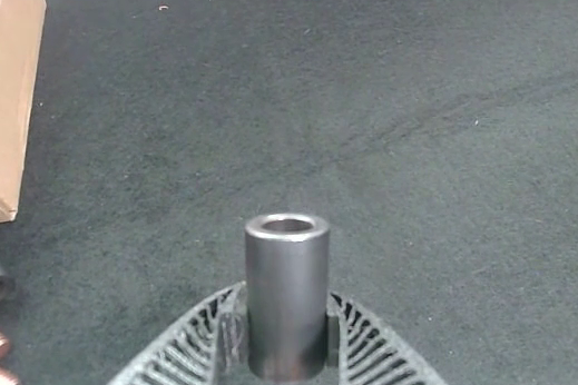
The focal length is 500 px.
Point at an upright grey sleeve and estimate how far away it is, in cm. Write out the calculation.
Location: (286, 292)
Endpoints: (247, 297), (327, 297)
Size in the image = 327 - 247 = 80 px
Physical size ≈ 1.8 cm
Depth = focal length · physical size / size in the image = 500 · 1.8 / 80 = 11.2 cm
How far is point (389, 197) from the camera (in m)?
0.213
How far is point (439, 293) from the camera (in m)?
0.190
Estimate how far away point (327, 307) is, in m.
0.121
